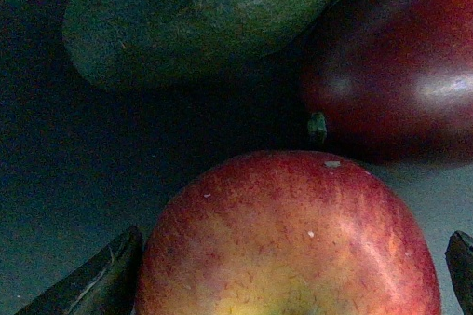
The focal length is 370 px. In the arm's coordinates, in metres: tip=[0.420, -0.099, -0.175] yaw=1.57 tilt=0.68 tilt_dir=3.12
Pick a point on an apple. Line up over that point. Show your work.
Apple: pixel (287, 277)
Where the gripper would land: (292, 242)
Gap right in the image ≈ -0.004 m
Gap up in the image ≈ -0.004 m
Image right, in the arm's axes = (cos(yaw), sin(yaw)) = (cos(1.57), sin(1.57)) = (0.001, 1.000)
Image up, in the arm's axes = (-sin(yaw), cos(yaw)) = (-1.000, 0.001)
Move = gap right × image right + gap up × image up = -0.004 × (0.001, 1.000) + (-0.004) × (-1.000, 0.001) = (0.004, -0.004) m
Goal = tip + move = (0.420, -0.099) + (0.004, -0.004) = (0.424, -0.103) m
Length of the move = √(0.004² + (-0.004)²) = 0.006 m
Lined up before the move (within 0.02 m)? 0.006 < 0.02, so yes
